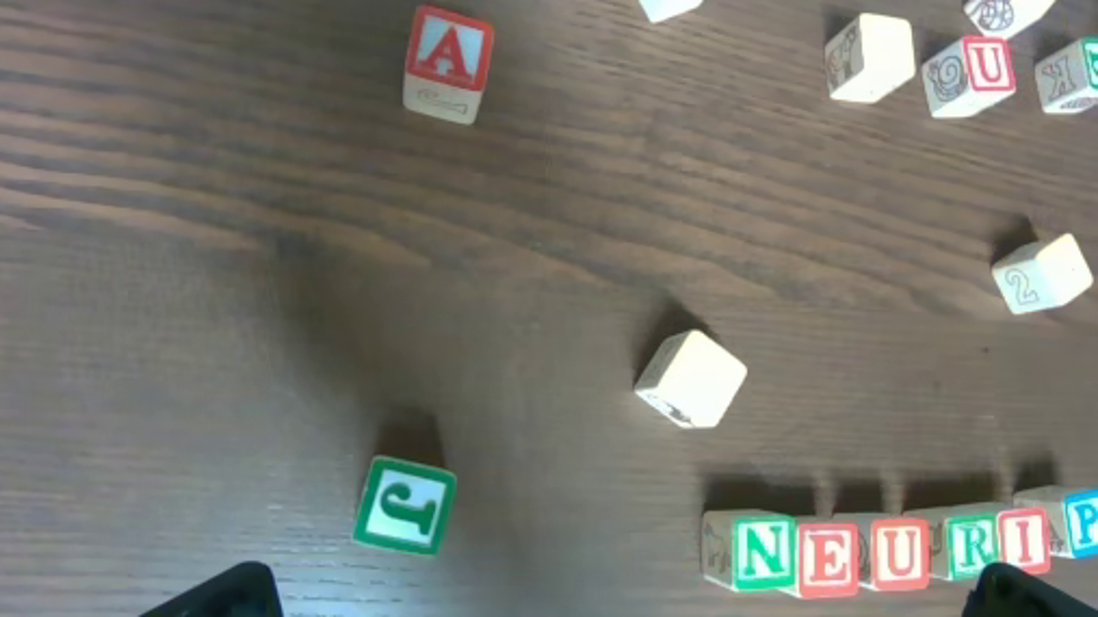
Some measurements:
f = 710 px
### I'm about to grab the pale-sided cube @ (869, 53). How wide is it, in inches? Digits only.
1.7

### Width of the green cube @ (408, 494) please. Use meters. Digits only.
0.030

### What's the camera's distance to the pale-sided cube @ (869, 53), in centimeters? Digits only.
33.4

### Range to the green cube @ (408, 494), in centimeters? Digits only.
24.8

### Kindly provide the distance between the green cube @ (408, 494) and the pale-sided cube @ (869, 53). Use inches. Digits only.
11.3

